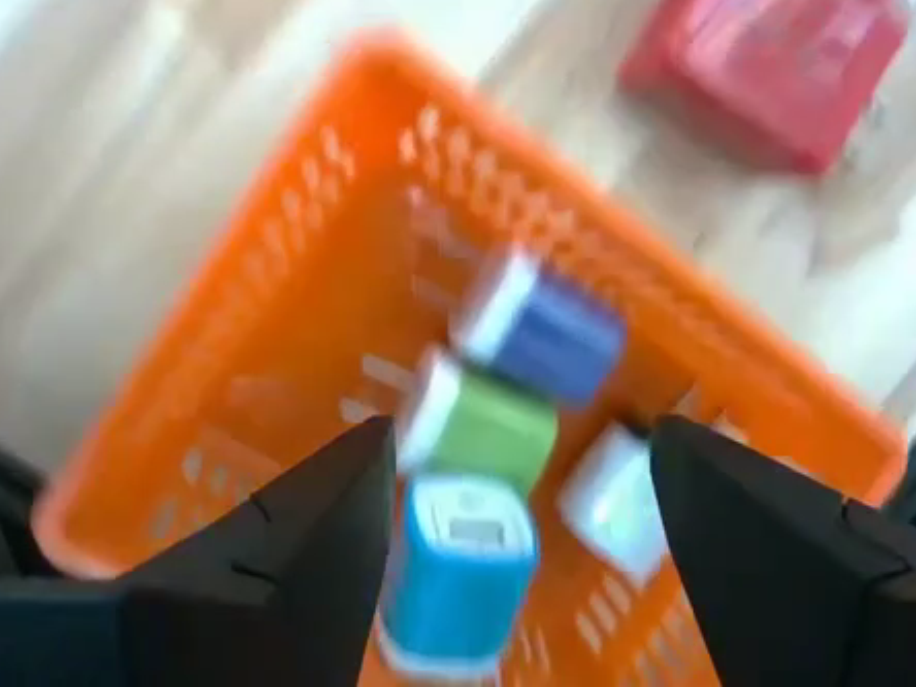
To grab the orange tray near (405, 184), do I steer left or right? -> left
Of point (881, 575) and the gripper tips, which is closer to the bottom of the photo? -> point (881, 575)
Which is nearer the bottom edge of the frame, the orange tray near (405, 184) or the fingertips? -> the fingertips
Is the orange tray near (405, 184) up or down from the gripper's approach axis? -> up
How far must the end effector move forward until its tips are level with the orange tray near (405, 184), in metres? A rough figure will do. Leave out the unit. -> 0.08
